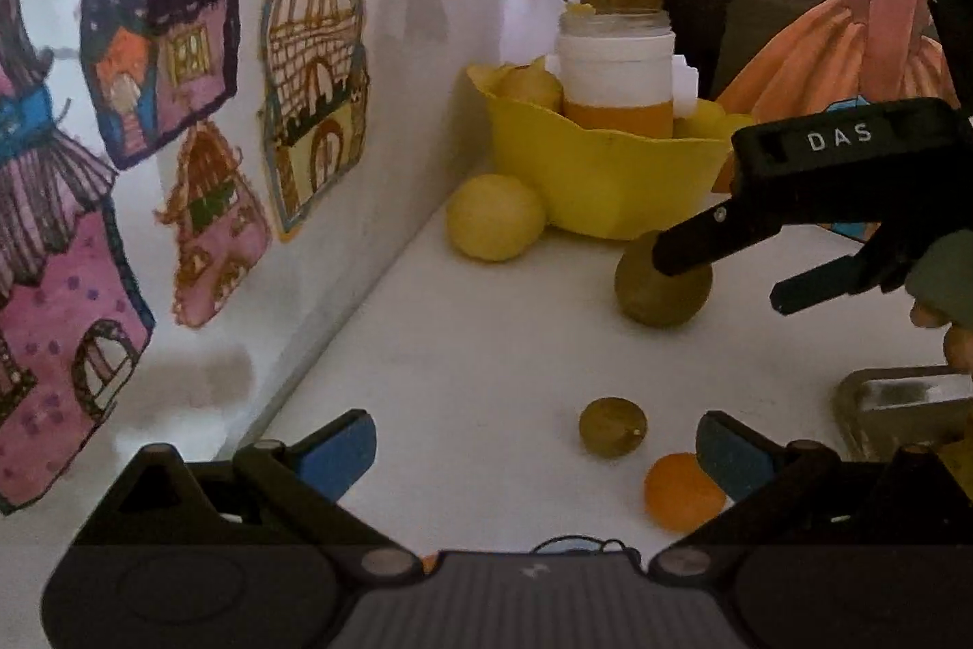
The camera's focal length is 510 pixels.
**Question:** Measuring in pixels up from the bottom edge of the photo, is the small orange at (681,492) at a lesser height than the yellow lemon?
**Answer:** yes

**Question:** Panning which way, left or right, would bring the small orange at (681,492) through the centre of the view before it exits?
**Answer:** right

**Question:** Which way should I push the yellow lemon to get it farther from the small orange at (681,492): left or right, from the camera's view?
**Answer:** left

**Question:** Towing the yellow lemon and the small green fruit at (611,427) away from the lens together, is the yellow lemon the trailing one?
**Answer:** no

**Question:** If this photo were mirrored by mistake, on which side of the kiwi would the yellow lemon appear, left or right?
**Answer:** right

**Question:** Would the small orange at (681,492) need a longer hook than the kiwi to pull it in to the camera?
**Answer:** no

